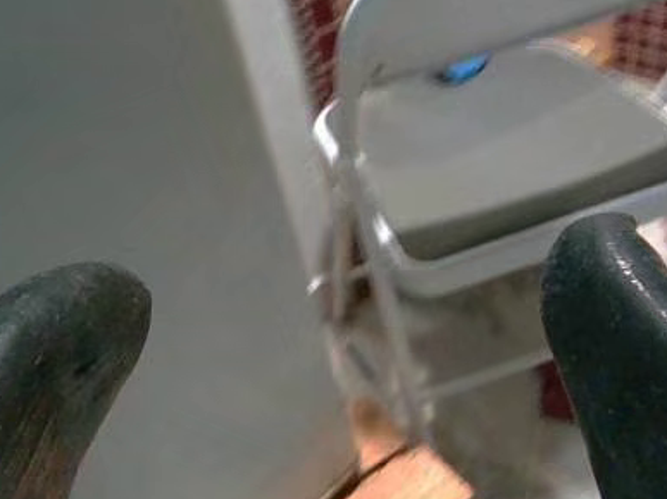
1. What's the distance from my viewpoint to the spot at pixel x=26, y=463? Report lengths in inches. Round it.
3 in
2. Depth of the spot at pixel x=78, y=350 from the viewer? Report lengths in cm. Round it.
8 cm
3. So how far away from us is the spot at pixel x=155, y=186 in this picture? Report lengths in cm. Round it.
42 cm
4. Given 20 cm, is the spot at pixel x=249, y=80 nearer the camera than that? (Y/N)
N
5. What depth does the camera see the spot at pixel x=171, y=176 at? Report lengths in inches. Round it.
17 in
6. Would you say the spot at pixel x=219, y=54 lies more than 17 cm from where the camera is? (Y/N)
Y
